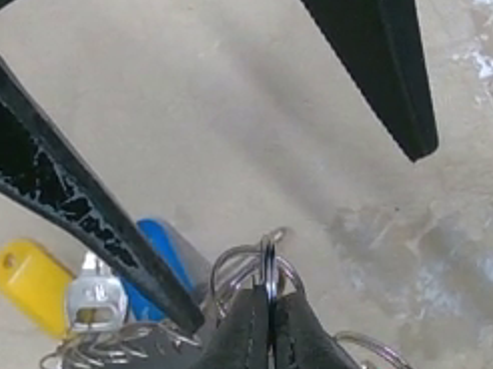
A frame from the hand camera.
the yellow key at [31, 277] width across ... 2.2 cm
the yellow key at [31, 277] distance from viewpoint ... 29.6 cm
